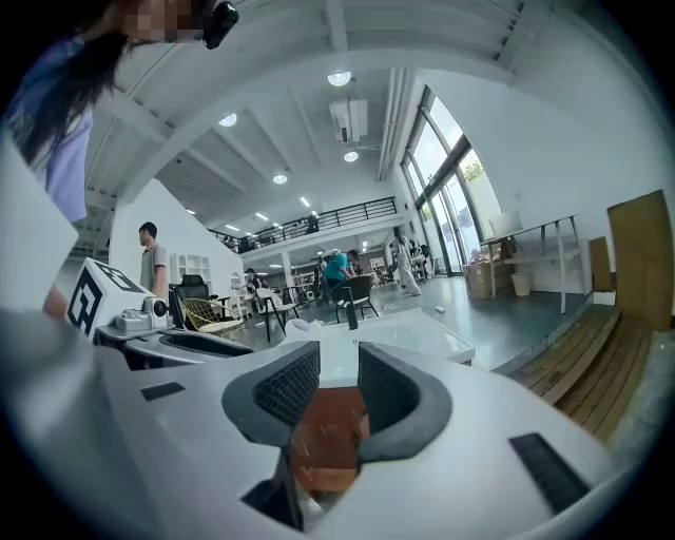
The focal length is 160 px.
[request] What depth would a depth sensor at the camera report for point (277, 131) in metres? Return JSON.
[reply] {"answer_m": 4.27}
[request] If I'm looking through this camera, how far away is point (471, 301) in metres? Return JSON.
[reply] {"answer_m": 1.76}
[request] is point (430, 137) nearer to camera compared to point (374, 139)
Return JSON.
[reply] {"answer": true}
